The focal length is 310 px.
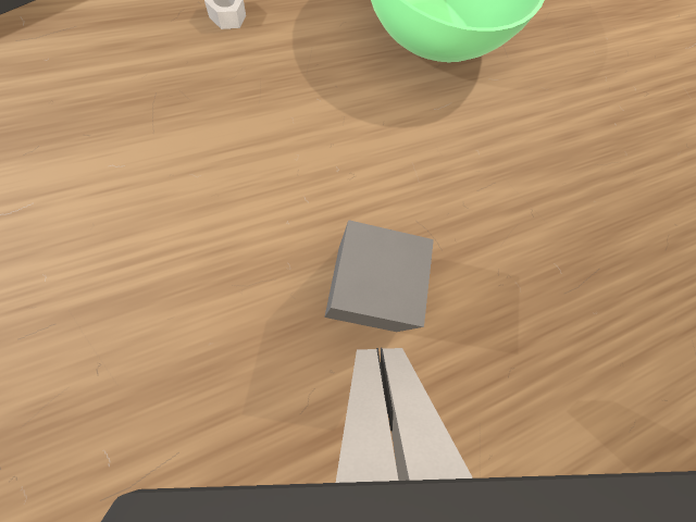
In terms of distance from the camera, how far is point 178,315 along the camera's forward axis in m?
0.189

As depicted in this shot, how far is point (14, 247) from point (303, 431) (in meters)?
0.206

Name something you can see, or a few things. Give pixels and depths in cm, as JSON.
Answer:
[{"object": "block", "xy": [381, 278], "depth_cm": 16.2}, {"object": "nut", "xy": [226, 15], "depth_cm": 24.4}]

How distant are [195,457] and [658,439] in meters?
0.297

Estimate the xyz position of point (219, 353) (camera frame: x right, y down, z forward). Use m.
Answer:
(-0.078, 0.056, 0.186)

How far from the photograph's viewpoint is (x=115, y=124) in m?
0.217

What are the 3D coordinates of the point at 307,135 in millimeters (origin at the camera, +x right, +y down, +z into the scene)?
(-31, -96, 236)

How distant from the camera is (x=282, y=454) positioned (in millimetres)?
176

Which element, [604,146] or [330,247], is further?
[604,146]

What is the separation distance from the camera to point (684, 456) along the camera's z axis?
208 mm

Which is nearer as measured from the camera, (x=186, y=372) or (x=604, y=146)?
(x=186, y=372)

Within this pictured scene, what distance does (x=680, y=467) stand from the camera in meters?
0.206

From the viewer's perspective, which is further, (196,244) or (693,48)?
(693,48)

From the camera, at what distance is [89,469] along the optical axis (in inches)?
6.40

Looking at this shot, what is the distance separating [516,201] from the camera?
0.246 meters

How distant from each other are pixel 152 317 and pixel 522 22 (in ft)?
1.050

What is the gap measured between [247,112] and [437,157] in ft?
0.498

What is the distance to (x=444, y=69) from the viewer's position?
274 mm
